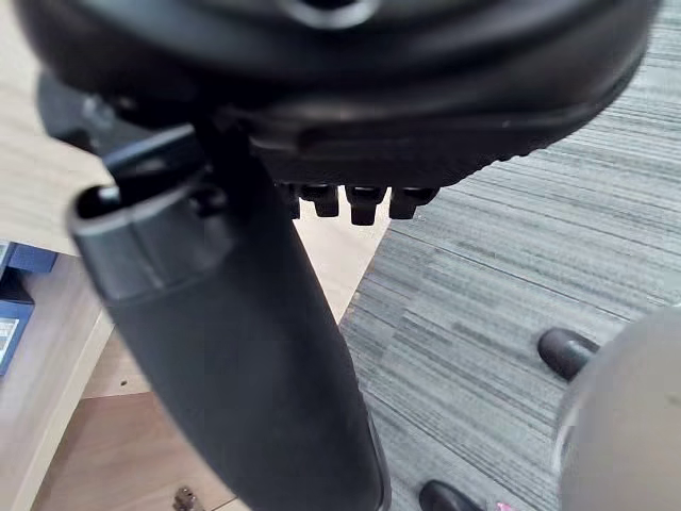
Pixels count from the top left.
Checking: how far is pixel x=68, y=380 from my camera right now, in cm? Digits only.
=> 29.6
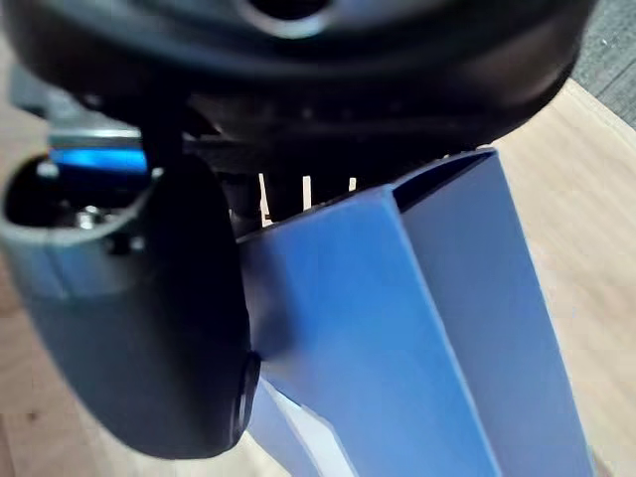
Checking: how far is the blue folder at x=398, y=328 from my camera right now, in cm? Digits only.
=> 5.9
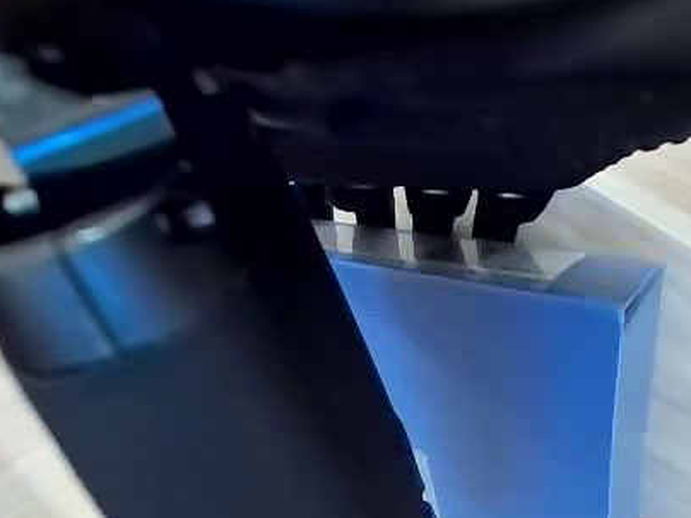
Checking: how far is pixel x=401, y=137 from my camera right now, in cm? Digits only.
=> 6.5
